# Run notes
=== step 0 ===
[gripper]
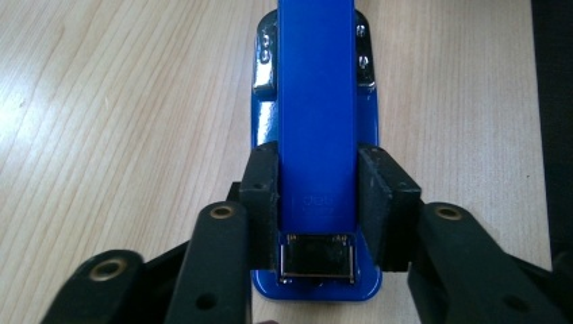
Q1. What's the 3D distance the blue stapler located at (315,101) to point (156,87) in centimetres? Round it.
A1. About 10 centimetres, straight-line.

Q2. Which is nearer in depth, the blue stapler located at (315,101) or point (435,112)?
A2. The blue stapler located at (315,101) is nearer the lens.

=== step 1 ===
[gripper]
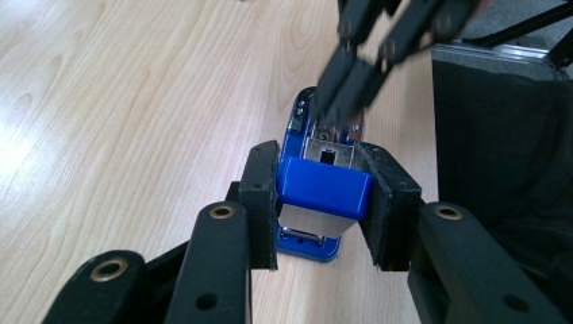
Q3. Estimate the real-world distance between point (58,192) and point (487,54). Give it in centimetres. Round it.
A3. roughly 141 centimetres

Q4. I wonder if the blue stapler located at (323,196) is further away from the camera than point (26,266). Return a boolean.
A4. false

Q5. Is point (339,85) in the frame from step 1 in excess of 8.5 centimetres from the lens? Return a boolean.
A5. true

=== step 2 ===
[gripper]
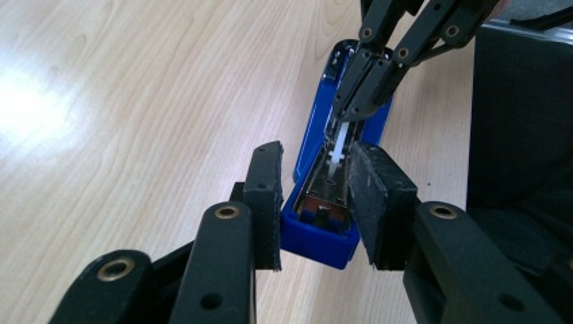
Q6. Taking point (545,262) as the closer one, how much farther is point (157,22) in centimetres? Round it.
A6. by 6 centimetres

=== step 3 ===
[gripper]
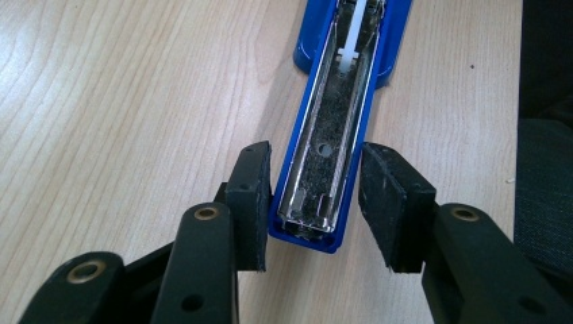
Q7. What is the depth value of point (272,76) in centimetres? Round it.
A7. Close to 15 centimetres.

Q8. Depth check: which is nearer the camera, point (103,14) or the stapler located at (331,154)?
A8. The stapler located at (331,154), I think.

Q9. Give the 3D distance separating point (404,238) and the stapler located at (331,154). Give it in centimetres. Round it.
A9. Estimated: 4 centimetres.

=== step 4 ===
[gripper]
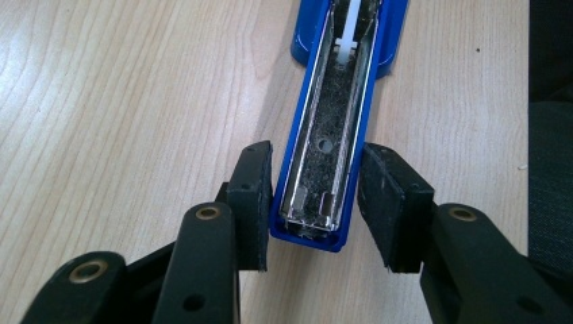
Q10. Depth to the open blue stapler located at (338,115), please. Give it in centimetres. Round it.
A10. 10 centimetres, roughly.

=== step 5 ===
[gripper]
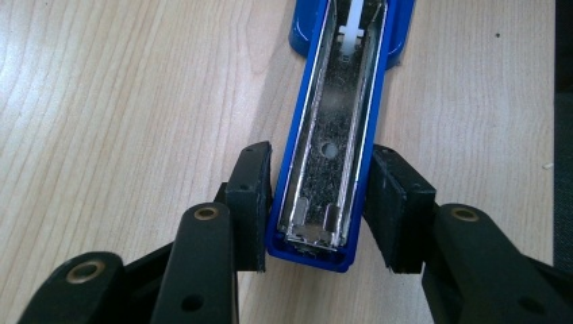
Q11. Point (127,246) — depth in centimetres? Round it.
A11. It's 12 centimetres away.

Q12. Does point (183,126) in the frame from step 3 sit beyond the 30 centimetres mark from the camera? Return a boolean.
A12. false

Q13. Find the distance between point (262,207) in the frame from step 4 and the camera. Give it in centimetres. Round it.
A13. The camera is 8 centimetres from point (262,207) in the frame from step 4.

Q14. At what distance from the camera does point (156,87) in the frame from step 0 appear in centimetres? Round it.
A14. Roughly 15 centimetres from the viewpoint.

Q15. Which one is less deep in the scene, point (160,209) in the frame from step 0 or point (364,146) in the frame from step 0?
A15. Point (364,146) in the frame from step 0 is nearer.

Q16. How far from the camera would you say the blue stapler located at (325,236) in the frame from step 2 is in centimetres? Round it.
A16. Its depth is about 9 centimetres.

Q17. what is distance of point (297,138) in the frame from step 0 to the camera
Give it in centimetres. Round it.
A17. Maybe 9 centimetres.

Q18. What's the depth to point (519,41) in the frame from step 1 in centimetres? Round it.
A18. I'd say 118 centimetres.

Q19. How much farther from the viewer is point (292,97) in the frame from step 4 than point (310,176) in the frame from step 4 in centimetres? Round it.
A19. 5 centimetres farther.

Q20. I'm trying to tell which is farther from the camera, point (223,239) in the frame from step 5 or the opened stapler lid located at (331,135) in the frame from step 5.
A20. The opened stapler lid located at (331,135) in the frame from step 5 is further.

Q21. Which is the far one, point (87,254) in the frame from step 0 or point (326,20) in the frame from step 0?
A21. Point (87,254) in the frame from step 0, it's more distant.

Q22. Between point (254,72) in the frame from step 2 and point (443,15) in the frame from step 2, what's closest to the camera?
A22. Point (443,15) in the frame from step 2 is nearer.

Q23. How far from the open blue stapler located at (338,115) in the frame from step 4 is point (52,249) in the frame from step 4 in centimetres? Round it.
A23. Just about 13 centimetres.

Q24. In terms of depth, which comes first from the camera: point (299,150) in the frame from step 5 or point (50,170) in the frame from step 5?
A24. It's point (299,150) in the frame from step 5.

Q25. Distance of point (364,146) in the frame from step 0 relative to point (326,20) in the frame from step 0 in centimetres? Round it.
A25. 4 centimetres

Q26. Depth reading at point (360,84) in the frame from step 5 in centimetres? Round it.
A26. Maybe 9 centimetres.

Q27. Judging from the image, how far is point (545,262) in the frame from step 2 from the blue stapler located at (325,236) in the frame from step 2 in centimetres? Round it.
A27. It comes to 24 centimetres.

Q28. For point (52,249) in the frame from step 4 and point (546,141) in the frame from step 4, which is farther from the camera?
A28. Point (546,141) in the frame from step 4 is further away.

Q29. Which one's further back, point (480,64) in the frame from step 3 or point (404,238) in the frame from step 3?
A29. Point (480,64) in the frame from step 3 is further.

